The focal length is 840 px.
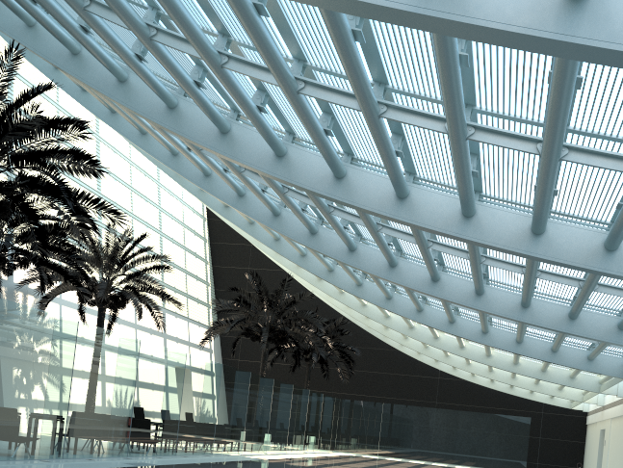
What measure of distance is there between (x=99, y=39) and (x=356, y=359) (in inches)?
1227

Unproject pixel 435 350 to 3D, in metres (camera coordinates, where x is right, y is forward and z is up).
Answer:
(5.28, 35.53, -4.89)

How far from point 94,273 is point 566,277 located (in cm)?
2113

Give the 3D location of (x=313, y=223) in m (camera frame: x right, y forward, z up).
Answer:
(0.04, 18.25, 0.19)

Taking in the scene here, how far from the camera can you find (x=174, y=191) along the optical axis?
42.1 m

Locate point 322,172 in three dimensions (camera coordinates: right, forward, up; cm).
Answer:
(15, 1245, 85)

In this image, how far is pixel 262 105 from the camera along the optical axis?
11.4 meters

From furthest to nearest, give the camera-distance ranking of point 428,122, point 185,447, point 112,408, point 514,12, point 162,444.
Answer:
point 185,447 → point 162,444 → point 112,408 → point 428,122 → point 514,12

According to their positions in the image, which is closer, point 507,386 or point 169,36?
point 169,36

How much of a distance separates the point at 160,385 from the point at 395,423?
2273 cm

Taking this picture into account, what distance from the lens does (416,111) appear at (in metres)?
9.17

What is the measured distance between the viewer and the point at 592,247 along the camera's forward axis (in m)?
11.4

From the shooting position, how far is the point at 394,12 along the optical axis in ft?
19.8

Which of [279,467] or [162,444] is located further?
[279,467]

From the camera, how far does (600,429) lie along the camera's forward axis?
3392cm

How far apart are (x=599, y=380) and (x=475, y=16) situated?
24517mm

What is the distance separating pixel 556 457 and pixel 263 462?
2155 cm

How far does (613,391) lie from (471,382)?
13.7 metres

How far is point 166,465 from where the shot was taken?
17.3 metres

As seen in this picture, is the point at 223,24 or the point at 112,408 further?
the point at 112,408

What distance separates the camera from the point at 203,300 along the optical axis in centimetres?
4326

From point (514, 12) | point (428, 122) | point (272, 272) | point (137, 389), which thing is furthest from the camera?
point (272, 272)

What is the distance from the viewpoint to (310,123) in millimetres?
10407
